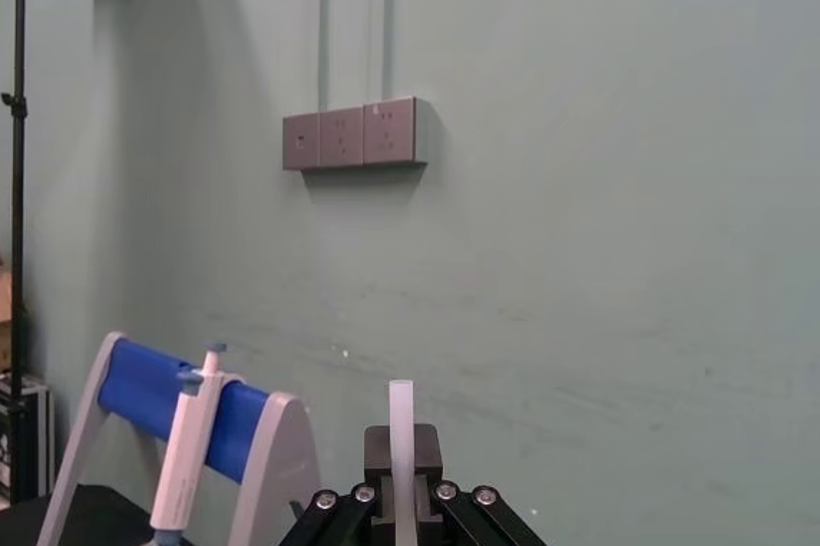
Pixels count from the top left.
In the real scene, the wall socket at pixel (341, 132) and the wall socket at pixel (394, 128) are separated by ten centimetres, point to point.
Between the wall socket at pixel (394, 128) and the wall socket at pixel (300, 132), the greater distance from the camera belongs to the wall socket at pixel (300, 132).
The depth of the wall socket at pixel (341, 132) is eighty-three centimetres.
